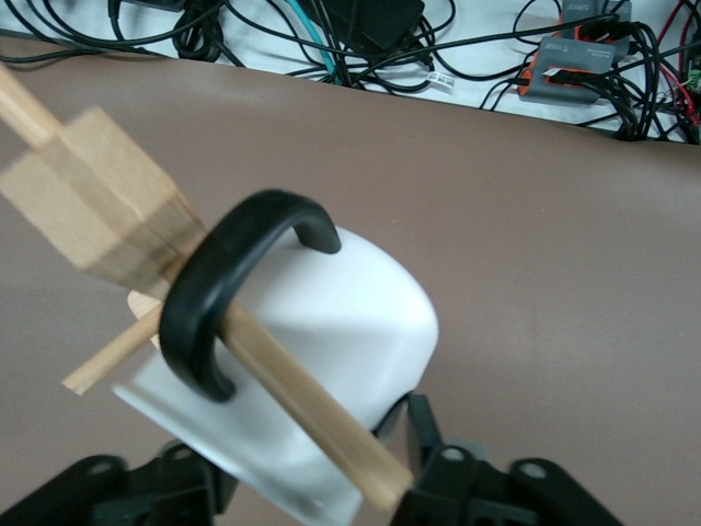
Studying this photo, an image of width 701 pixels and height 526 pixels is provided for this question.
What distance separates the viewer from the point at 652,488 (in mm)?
446

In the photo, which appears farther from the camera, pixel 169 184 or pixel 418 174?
pixel 418 174

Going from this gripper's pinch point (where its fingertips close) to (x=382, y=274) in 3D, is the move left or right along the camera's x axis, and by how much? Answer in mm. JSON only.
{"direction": "right", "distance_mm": 21}

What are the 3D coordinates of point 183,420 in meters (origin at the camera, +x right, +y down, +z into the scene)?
(-0.046, 0.041, 0.114)

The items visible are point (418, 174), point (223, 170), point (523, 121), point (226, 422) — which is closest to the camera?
point (226, 422)

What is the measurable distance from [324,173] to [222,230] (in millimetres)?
370

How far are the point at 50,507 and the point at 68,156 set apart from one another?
0.250 feet

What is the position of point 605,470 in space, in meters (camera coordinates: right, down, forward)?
(0.263, 0.213, 0.441)

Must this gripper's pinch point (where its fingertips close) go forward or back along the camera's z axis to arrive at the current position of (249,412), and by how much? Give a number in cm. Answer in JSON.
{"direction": "back", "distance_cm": 4.5}

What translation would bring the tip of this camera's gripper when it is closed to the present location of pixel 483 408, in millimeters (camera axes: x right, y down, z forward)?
(143, 82, 269)

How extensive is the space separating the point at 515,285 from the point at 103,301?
417mm

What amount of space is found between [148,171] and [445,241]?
1.295 feet

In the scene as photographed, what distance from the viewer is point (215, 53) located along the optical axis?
1.512 feet

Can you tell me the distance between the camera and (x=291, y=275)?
13.8cm

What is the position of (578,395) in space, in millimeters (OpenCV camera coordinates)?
(241, 136, 452)

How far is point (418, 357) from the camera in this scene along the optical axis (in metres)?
0.16

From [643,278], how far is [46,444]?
2.078ft

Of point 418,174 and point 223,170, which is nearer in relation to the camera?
point 223,170

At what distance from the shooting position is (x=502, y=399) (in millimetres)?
438

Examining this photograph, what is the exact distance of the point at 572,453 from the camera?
0.44 meters

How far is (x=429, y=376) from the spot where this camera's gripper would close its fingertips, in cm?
28.4

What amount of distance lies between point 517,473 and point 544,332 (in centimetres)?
39.2

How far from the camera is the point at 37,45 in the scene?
432 mm

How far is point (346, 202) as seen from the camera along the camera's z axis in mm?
452

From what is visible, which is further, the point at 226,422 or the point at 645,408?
the point at 645,408

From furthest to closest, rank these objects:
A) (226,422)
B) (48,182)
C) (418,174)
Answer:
(418,174), (226,422), (48,182)

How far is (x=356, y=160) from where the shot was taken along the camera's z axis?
1.516ft
